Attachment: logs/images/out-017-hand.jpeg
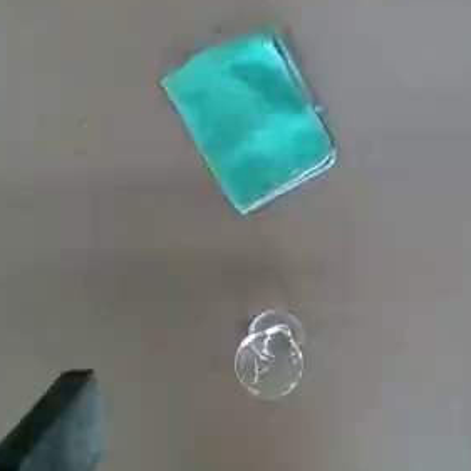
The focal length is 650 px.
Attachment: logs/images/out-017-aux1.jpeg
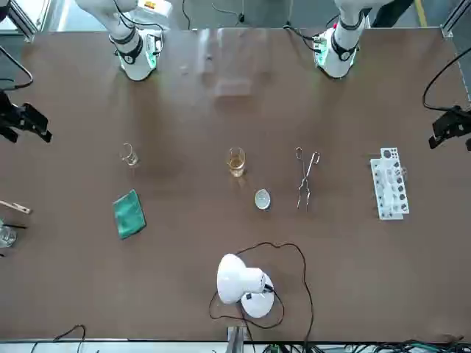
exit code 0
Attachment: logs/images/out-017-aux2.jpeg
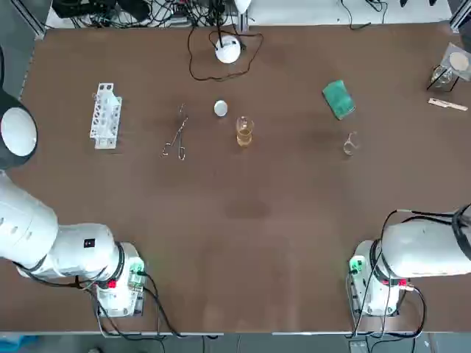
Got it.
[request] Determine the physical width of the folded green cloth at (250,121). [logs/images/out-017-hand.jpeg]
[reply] 11.6 centimeters
